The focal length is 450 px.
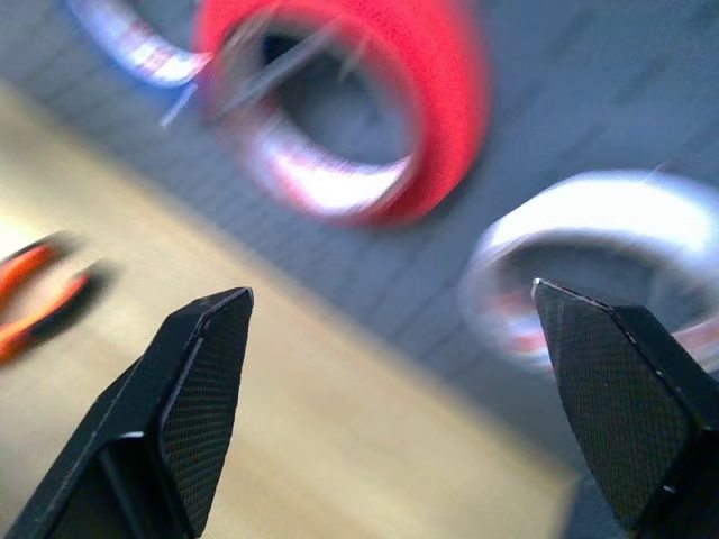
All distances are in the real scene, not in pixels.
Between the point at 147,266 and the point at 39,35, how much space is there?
0.197 metres

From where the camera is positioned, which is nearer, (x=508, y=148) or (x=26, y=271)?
(x=508, y=148)

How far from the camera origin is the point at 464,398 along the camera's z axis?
34.4 cm

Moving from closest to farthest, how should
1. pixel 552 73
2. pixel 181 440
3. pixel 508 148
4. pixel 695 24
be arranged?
pixel 181 440 → pixel 695 24 → pixel 552 73 → pixel 508 148

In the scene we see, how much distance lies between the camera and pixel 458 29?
16.5 centimetres

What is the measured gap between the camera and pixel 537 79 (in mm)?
170

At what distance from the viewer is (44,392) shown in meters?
0.279

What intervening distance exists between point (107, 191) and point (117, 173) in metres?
0.020

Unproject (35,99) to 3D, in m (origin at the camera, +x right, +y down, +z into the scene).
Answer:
(-0.277, -0.148, 0.383)

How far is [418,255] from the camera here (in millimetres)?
287

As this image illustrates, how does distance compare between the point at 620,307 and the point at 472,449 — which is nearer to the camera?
the point at 620,307

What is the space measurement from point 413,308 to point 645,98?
203mm

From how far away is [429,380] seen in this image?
0.345 m

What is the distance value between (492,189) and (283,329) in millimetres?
193

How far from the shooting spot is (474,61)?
171 millimetres

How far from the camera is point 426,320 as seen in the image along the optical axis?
331 millimetres

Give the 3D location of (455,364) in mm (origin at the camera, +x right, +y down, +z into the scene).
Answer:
(79, 74, 344)

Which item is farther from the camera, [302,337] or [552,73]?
[302,337]

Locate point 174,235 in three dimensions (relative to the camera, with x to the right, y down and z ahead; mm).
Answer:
(-143, -27, 356)

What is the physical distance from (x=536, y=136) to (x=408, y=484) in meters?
0.243

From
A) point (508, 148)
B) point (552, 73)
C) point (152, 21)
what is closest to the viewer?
point (552, 73)

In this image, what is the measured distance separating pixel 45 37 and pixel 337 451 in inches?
14.92

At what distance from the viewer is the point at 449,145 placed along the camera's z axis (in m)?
0.194
